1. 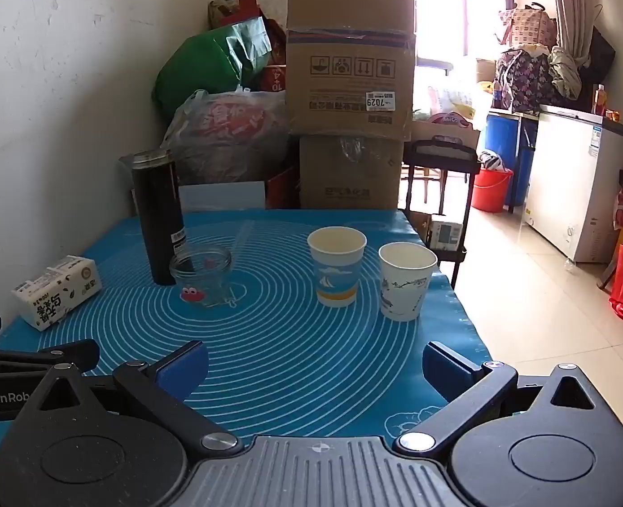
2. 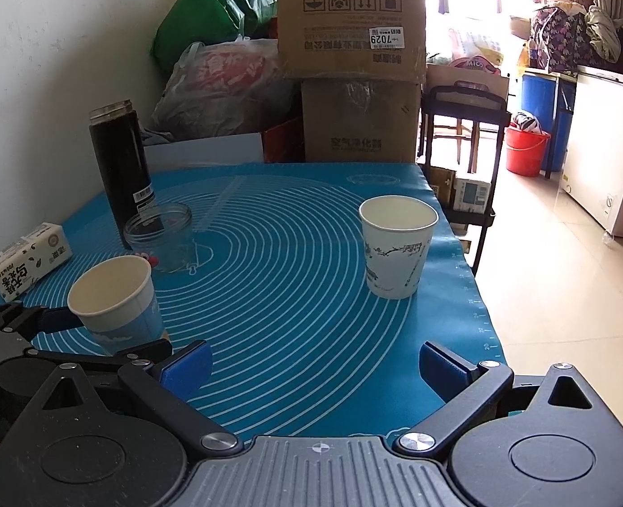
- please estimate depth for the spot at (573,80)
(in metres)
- approx. 1.344 meters
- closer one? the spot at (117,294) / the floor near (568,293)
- the spot at (117,294)
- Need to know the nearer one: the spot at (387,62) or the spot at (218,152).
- the spot at (387,62)
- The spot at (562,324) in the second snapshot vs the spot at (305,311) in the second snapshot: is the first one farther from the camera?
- yes
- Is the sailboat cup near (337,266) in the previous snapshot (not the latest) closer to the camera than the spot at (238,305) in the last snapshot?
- no
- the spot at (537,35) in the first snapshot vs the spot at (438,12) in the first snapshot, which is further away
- the spot at (438,12) in the first snapshot
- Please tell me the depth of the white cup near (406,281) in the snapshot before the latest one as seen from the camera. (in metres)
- approx. 0.357 meters
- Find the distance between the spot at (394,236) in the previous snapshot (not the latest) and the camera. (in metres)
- approx. 0.612 meters
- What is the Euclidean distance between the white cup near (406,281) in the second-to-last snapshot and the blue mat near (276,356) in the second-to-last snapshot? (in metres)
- approx. 0.162 meters
